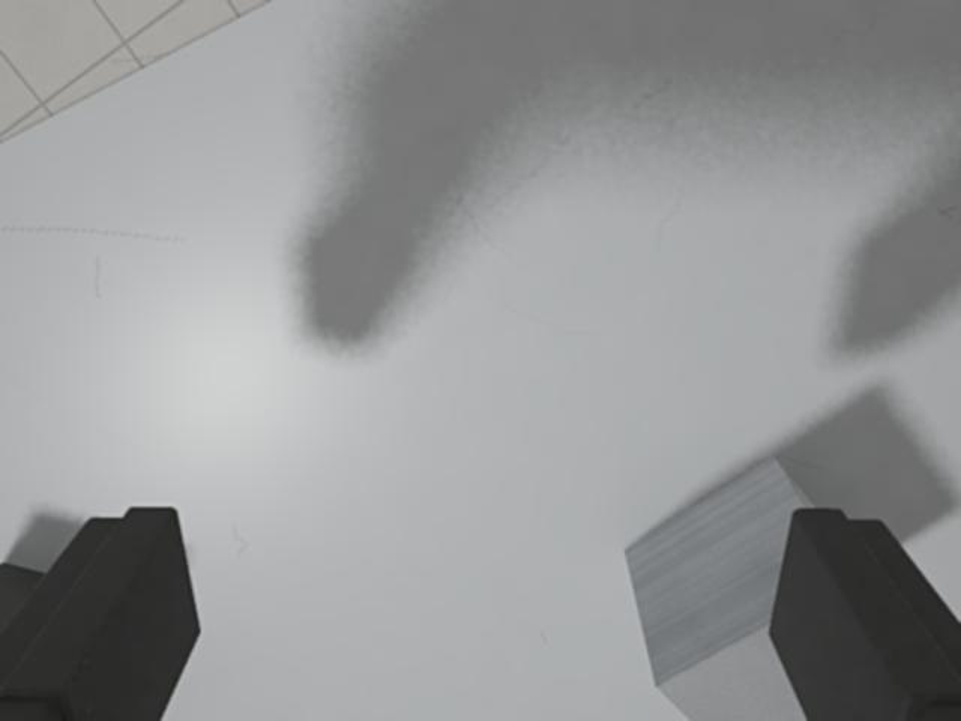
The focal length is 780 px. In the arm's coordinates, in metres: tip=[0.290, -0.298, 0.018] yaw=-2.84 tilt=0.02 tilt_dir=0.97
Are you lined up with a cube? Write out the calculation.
Cube: pixel (719, 600)
Spot straight below the gripper: (487, 411)
Offset right in the picture ~ 0.045 m
Offset up in the picture ~ -0.026 m
Picture right, in the arm's axes = (cos(yaw), sin(yaw)) = (cos(-2.84), sin(-2.84)) = (-0.955, -0.297)
Picture up, in the arm's axes = (-sin(yaw), cos(yaw)) = (0.297, -0.955)
Move = offset right * picture right + offset up * picture up = 0.045 * (-0.955, -0.297) + (-0.026) * (0.297, -0.955) = (-0.051, 0.011) m
Goal = tip + move = (0.290, -0.298) + (-0.051, 0.011) = (0.239, -0.287) m
Length of the move = sqrt((-0.051)**2 + 0.011**2) = 0.052 m
Lined up (within 0.02 m)? 0.052 >= 0.02, so no
